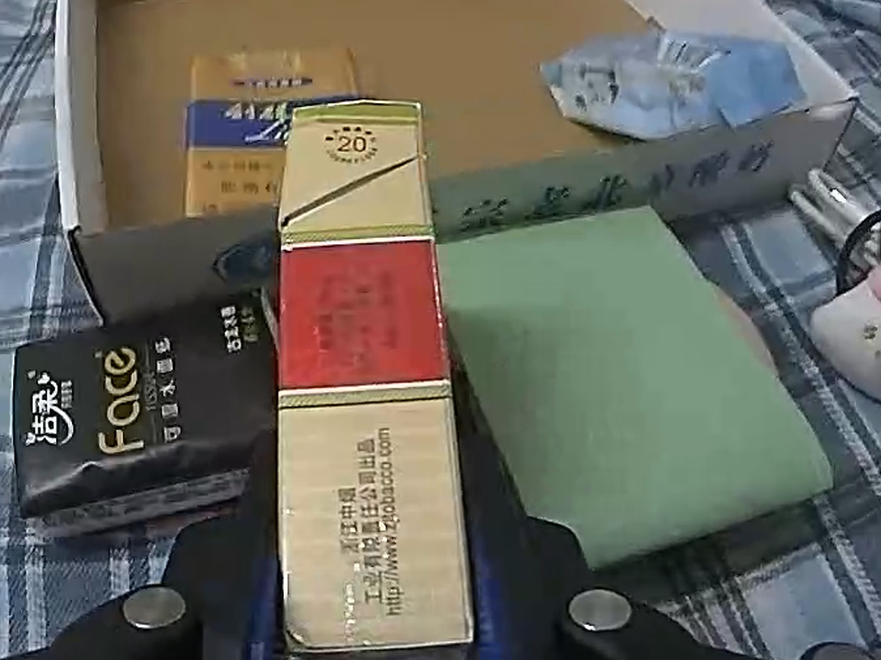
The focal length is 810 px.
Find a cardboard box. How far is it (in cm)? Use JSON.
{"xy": [371, 477], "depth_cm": 9.5}
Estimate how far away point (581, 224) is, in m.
0.206
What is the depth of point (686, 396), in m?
0.164
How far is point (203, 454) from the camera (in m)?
0.159
